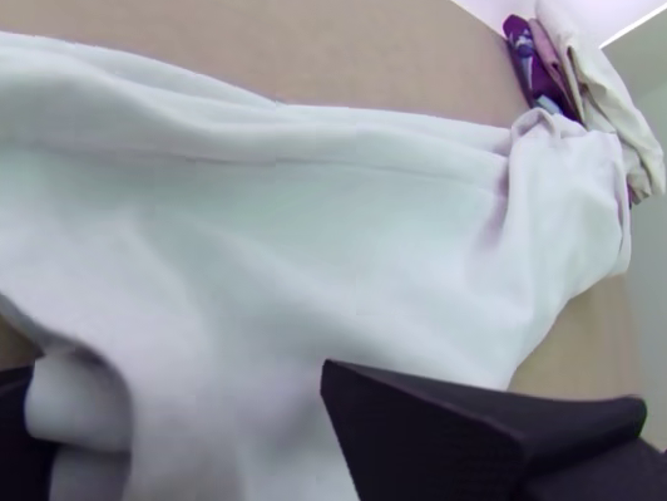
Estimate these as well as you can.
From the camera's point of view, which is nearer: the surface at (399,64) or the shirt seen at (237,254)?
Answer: shirt seen at (237,254)
